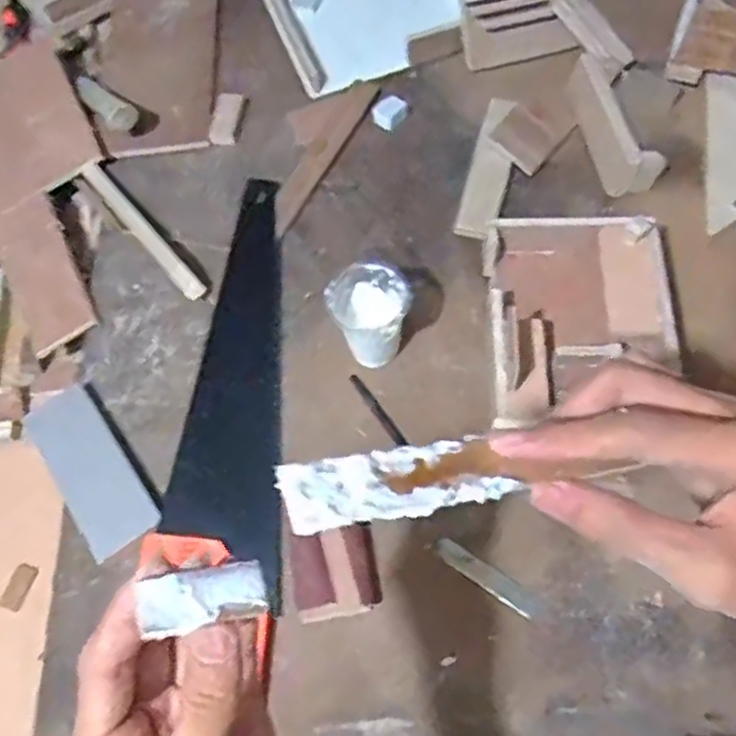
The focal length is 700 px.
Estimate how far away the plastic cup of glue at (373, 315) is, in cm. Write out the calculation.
Edges: (369, 262), (369, 368)
True size ≈ 9.7 cm
Size in the image = 368 - 262 = 106 px
Depth = focal length * true size / size in the image = 700 * 9.7 / 106 = 64.1 cm
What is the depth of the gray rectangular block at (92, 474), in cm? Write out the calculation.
Edges: (51, 395), (132, 542)
True size ≈ 15.3 cm
Size in the image = sqrt((132 - 51)^2 + (542 - 395)^2) = 168 px
Depth = focal length * true size / size in the image = 700 * 15.3 / 168 = 63.8 cm
